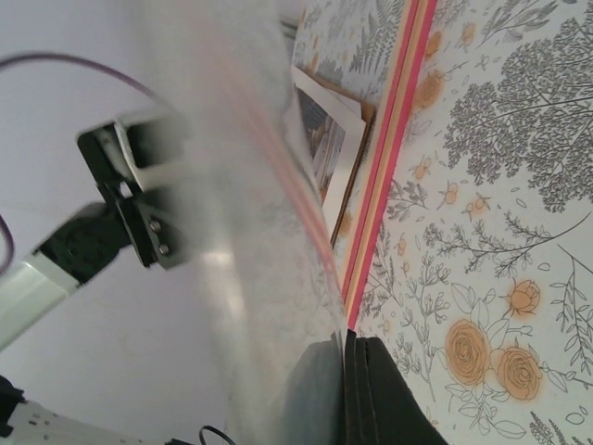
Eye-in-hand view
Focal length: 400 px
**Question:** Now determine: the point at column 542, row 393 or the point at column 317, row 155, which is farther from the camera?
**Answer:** The point at column 317, row 155

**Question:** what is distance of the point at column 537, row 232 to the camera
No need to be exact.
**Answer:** About 198 millimeters

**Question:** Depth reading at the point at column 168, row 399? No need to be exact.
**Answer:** About 862 millimeters

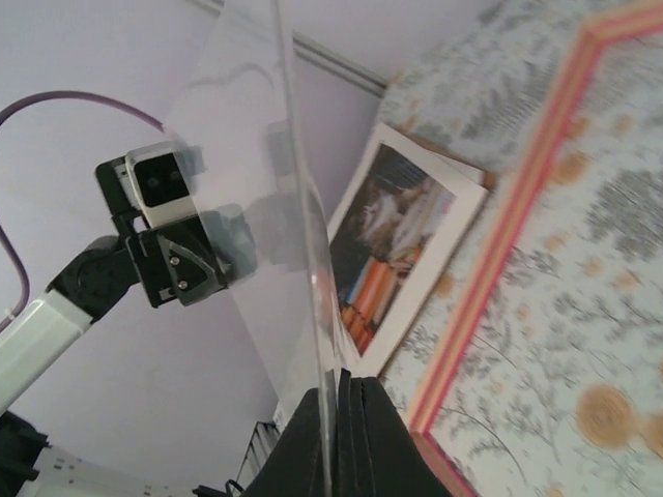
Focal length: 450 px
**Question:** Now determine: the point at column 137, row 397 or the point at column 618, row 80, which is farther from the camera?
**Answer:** The point at column 137, row 397

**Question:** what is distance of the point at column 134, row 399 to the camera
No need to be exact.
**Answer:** About 817 millimeters

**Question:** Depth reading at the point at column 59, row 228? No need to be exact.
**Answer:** About 758 millimeters

